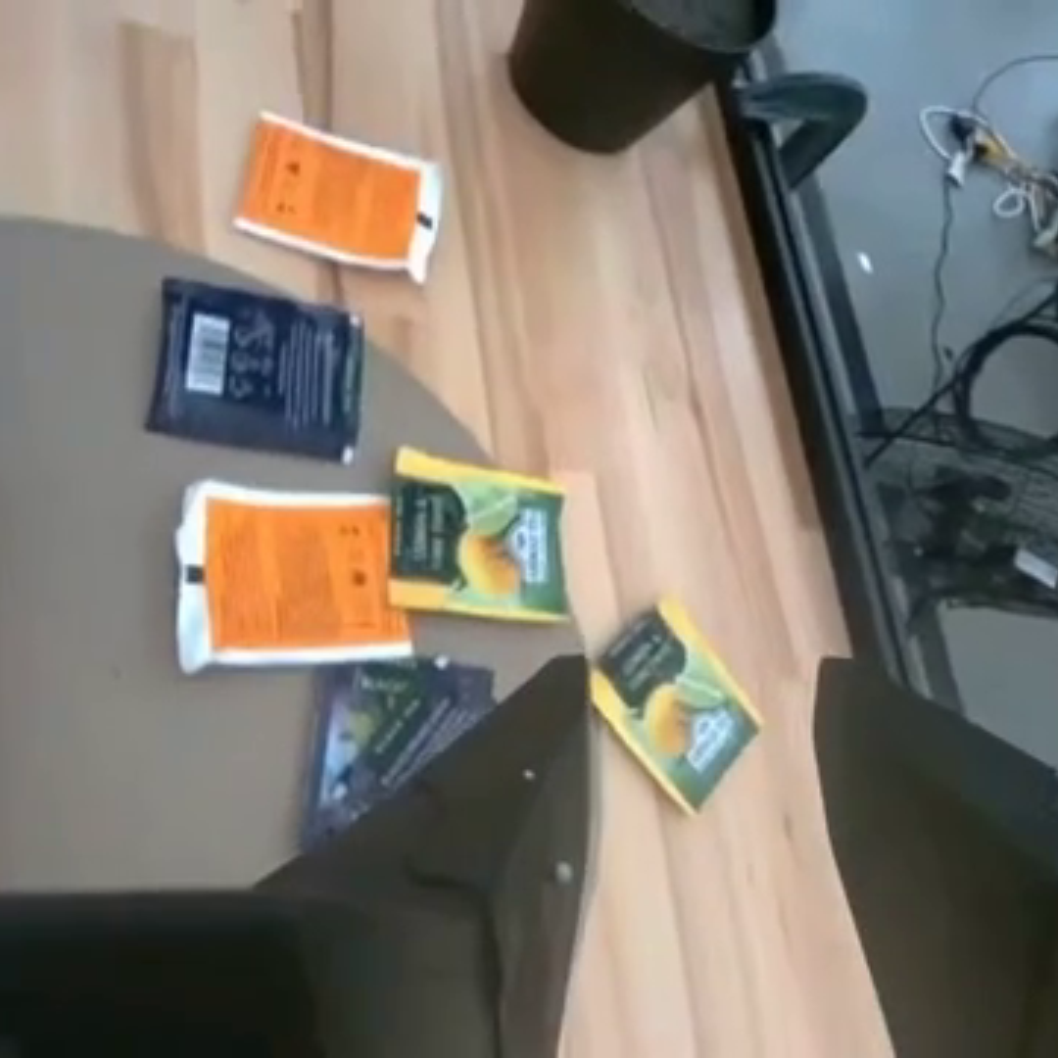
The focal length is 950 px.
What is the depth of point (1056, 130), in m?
2.715
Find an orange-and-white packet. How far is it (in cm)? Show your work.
Pixel: (342, 195)
Endpoints: (248, 170), (436, 228)
Apparent size = sqrt((436 - 248)^2 + (228 - 170)^2) = 197 px
Actual size ≈ 8.0 cm
Distance from the camera = focal length * actual size / apparent size = 950 * 8.0 / 197 = 38.6 cm
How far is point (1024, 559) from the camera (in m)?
1.239
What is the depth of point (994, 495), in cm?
130.2
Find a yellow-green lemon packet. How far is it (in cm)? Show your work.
Pixel: (674, 706)
Endpoints: (621, 636), (727, 766)
Apparent size = sqrt((727 - 621)^2 + (766 - 636)^2) = 168 px
Actual size ≈ 7.3 cm
Distance from the camera = focal length * actual size / apparent size = 950 * 7.3 / 168 = 41.3 cm
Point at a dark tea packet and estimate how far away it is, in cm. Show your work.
Pixel: (263, 354)
Endpoints: (158, 355), (359, 385)
Apparent size = sqrt((359 - 158)^2 + (385 - 355)^2) = 203 px
Actual size ≈ 7.3 cm
Distance from the camera = focal length * actual size / apparent size = 950 * 7.3 / 203 = 34.2 cm
